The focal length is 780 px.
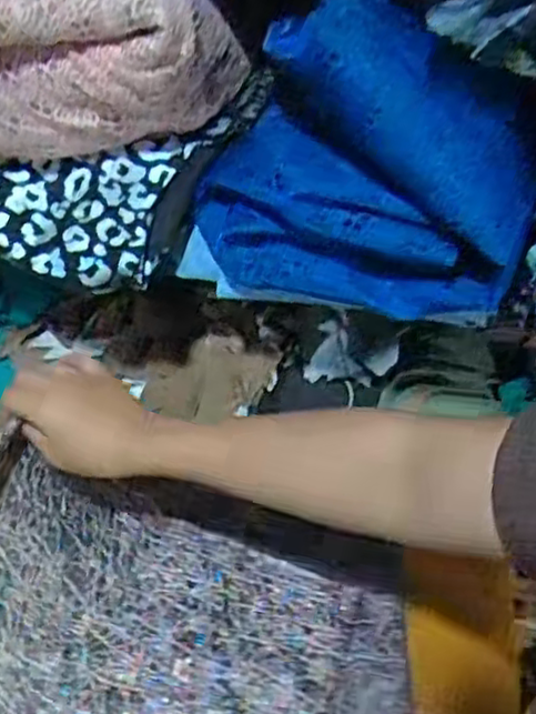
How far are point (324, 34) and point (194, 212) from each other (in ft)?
0.694

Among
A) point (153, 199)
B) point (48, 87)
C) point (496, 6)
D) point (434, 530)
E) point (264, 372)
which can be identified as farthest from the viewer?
point (264, 372)

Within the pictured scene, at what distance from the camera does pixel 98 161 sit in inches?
26.50

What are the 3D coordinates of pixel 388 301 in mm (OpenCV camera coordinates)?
(101, -46, 655)

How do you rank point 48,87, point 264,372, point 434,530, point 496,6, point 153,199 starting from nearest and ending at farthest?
point 434,530 → point 496,6 → point 48,87 → point 153,199 → point 264,372

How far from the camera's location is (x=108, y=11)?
0.535m

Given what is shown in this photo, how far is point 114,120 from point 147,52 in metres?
0.080

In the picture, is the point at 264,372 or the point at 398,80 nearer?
the point at 398,80

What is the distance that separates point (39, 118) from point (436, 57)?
306mm

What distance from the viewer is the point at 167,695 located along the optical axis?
1.846 feet

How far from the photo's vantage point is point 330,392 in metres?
0.921

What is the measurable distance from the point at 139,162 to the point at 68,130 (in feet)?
0.216

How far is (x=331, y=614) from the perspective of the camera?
2.021 ft

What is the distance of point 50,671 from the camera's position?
55.4cm

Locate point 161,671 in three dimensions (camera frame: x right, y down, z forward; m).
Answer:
(-0.081, 0.238, 0.576)

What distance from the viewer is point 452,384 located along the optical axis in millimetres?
882

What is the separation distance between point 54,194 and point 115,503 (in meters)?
0.274

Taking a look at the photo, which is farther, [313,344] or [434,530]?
[313,344]

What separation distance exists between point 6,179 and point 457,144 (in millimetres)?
381

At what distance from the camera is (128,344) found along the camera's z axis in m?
0.921

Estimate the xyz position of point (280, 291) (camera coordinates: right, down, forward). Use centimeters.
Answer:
(1.1, -5.8, 69.2)

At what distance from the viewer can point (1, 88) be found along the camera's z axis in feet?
1.960
